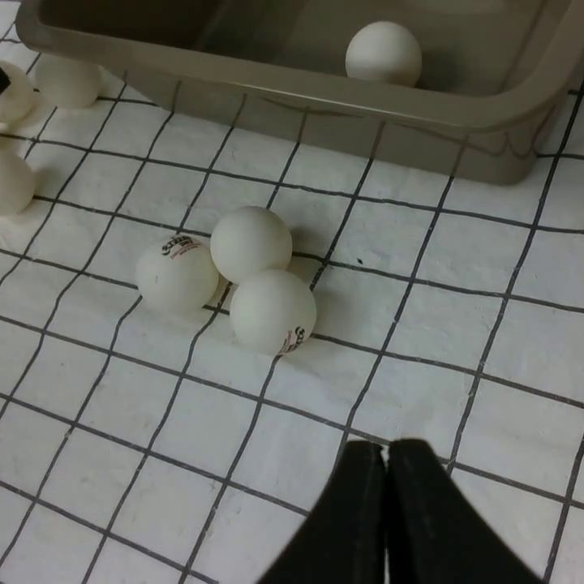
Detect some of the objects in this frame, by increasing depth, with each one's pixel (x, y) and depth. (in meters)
white ping pong ball: [272, 312], 0.328 m
white ping pong ball: [246, 242], 0.350 m
white ping pong ball: [178, 275], 0.355 m
white ping pong ball: [380, 51], 0.377 m
white ping pong ball: [64, 83], 0.460 m

